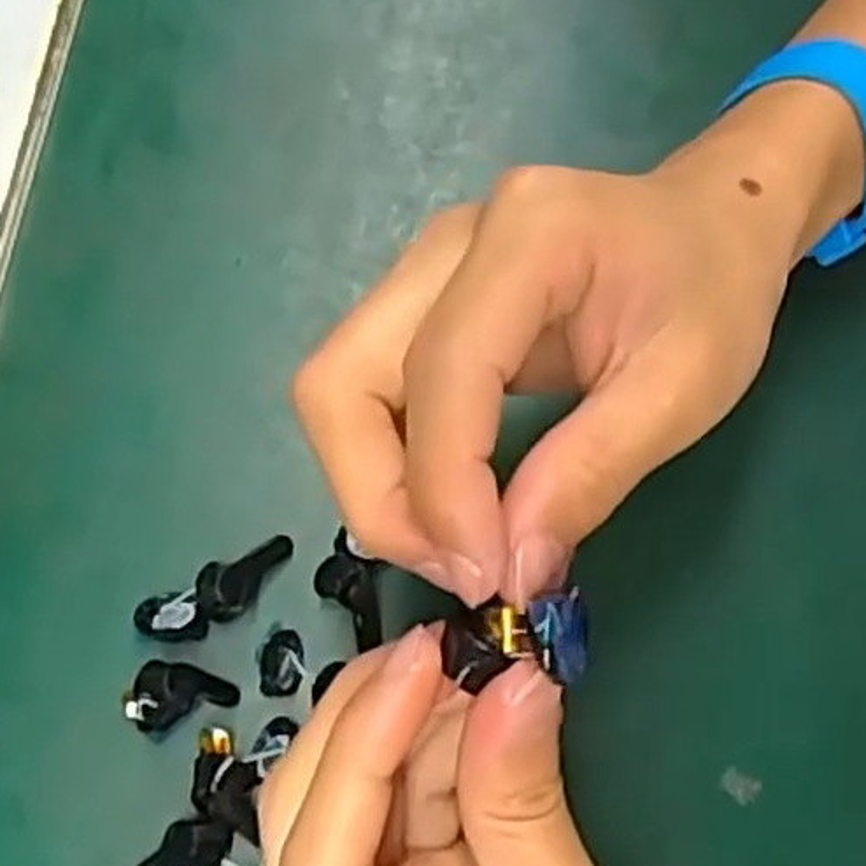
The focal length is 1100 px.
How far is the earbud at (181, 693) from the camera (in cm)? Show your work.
Endpoints: (128, 722), (230, 681)
Actual span ≈ 3.0 cm
Span in the image = √((230 - 128)² + (722 - 681)²) = 110 px
Distance from the camera = focal length · actual span / span in the image = 1100 · 3.0 / 110 = 30.0 cm
